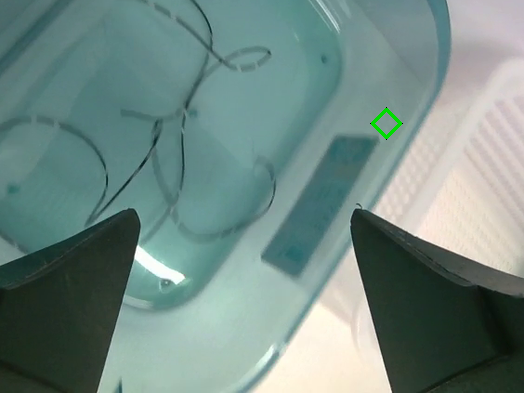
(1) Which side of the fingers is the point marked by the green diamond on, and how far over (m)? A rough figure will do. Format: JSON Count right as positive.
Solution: {"right_m": 0.12}
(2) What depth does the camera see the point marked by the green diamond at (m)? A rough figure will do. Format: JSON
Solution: {"answer_m": 0.28}
